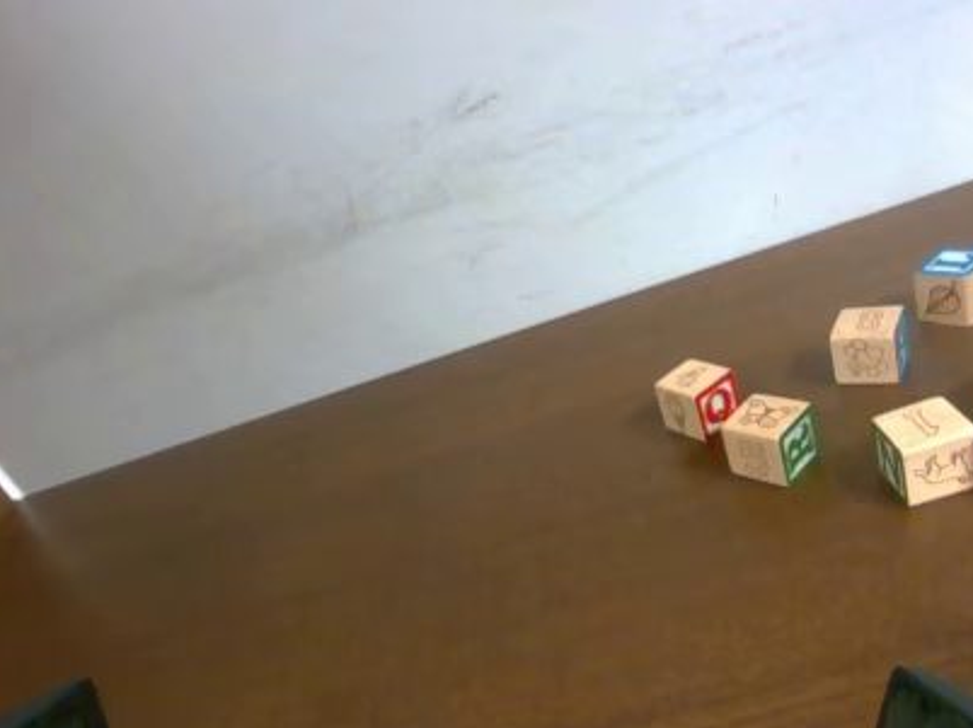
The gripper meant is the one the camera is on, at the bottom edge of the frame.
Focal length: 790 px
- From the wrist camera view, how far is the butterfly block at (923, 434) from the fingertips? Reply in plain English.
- The gap between the jaw tips and the butterfly block at (923, 434) is about 284mm.
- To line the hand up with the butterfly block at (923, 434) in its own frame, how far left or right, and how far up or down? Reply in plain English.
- The sideways and vertical offset from the gripper's axis to the butterfly block at (923, 434) is 173mm right and 66mm down.
